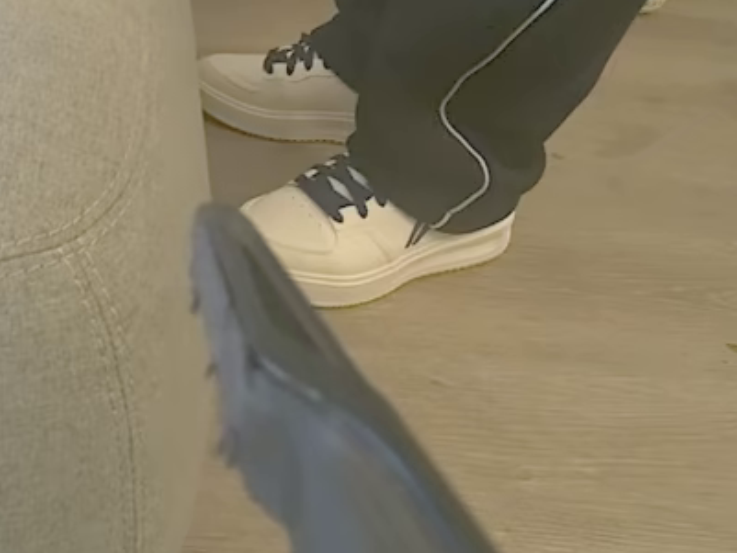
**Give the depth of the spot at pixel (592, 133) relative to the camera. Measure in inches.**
45.9

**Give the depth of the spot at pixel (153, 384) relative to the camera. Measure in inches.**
11.9

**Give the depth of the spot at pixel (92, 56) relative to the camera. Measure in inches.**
12.8

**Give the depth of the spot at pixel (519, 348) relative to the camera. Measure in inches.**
32.8

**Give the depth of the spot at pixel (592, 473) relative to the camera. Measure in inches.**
29.4

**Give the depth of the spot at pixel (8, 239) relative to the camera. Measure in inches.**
10.1

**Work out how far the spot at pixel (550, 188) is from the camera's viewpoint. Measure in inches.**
41.2

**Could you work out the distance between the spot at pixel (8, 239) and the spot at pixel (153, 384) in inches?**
2.9

